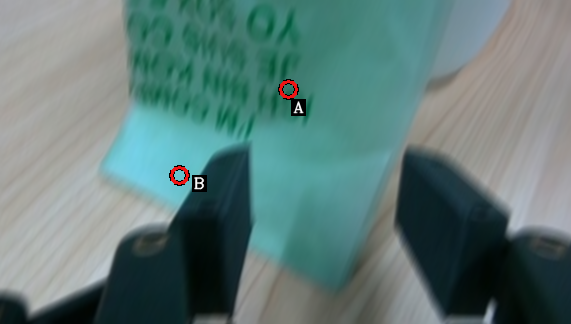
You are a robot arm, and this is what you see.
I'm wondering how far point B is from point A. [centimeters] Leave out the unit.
5.0
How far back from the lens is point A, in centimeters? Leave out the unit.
11.5
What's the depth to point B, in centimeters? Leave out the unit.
13.3
